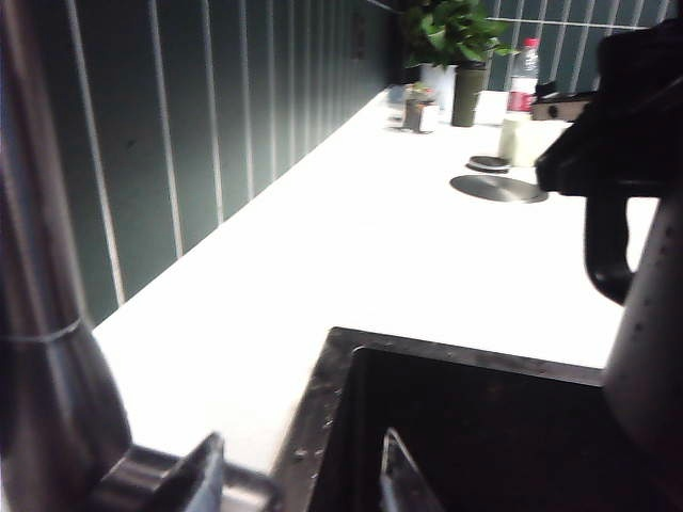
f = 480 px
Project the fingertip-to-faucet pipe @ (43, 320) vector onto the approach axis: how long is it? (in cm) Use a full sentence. In the gripper's forward direction, the gap from the tips to the faucet pipe @ (43, 320) measures 4.7 centimeters.
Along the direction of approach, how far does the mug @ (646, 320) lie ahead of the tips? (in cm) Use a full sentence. Looking down the gripper's axis, the fingertips are behind the mug @ (646, 320) by 3.6 centimeters.
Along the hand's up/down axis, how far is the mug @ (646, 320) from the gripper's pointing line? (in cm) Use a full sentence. From the hand camera's perspective, the mug @ (646, 320) is offset from the gripper centerline by 0.6 centimeters up.
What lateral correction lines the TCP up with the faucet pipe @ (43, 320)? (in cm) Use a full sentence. To be in line with the faucet pipe @ (43, 320), the fingertips should slide 7.8 centimeters to the left.
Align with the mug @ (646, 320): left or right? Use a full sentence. For alignment with the mug @ (646, 320), the direction of travel is right.
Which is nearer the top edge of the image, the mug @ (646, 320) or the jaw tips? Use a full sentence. The mug @ (646, 320) is nearer the top of the image than the jaw tips.
